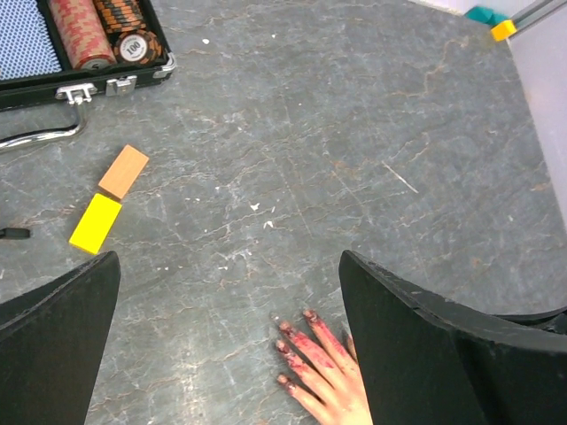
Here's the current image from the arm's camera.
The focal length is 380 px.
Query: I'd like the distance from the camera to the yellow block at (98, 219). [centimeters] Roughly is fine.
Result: 34 cm, roughly.
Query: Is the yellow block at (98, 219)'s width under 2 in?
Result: Yes.
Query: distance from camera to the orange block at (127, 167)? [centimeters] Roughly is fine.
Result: I'd estimate 36 cm.
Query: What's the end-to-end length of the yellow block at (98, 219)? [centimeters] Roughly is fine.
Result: Best guess, 5 cm.
